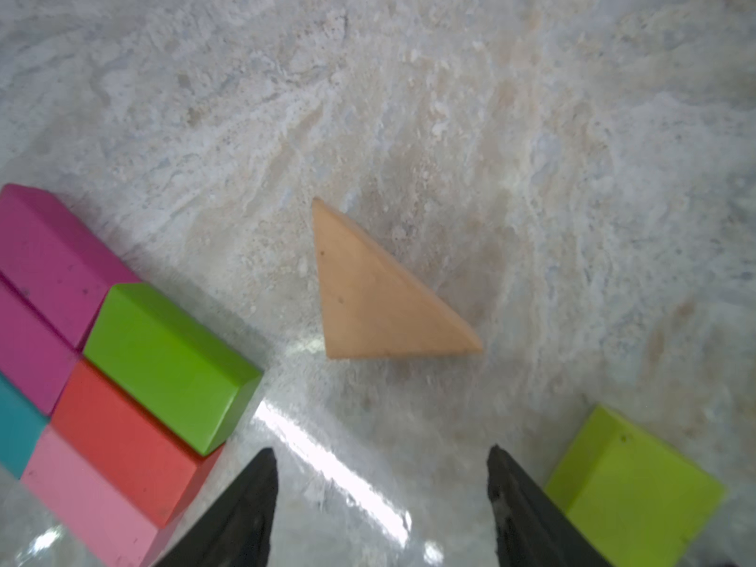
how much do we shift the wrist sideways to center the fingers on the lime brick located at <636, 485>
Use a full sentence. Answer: The lateral shift required before the jaws line up with the lime brick located at <636, 485> is 0.068 metres to the right.
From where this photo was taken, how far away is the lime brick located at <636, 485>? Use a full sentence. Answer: The range from the camera to the lime brick located at <636, 485> is 0.088 metres.
